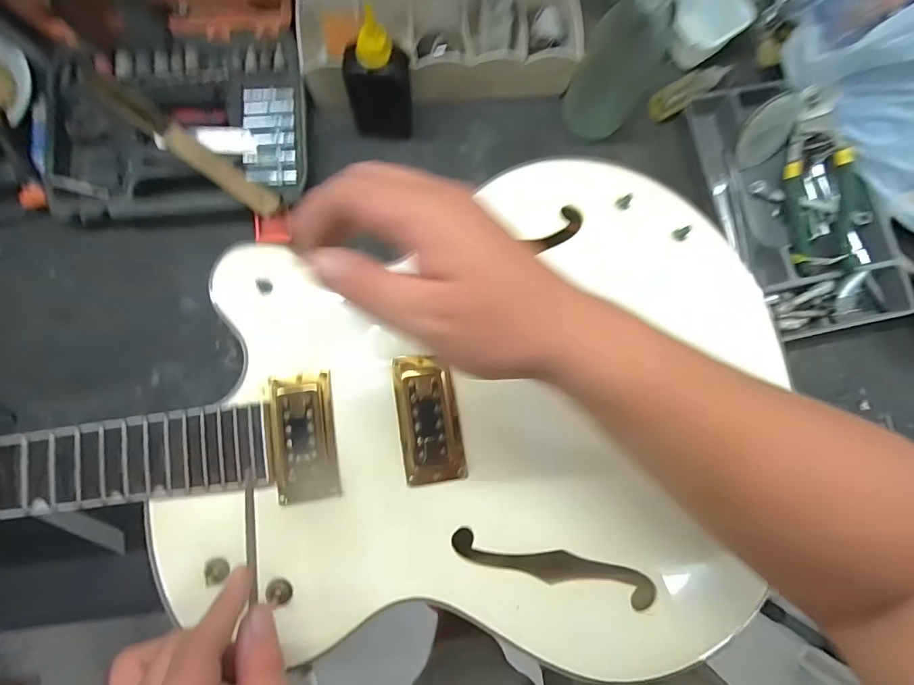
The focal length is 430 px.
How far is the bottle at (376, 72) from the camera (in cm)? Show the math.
Edges: (369, 5), (377, 138)
Real span ≈ 12.5 cm
Span in pixels = √((377 - 369)² + (138 - 5)²) = 133 px
Depth = focal length · real span / span in pixels = 430 · 12.5 / 133 = 40.4 cm
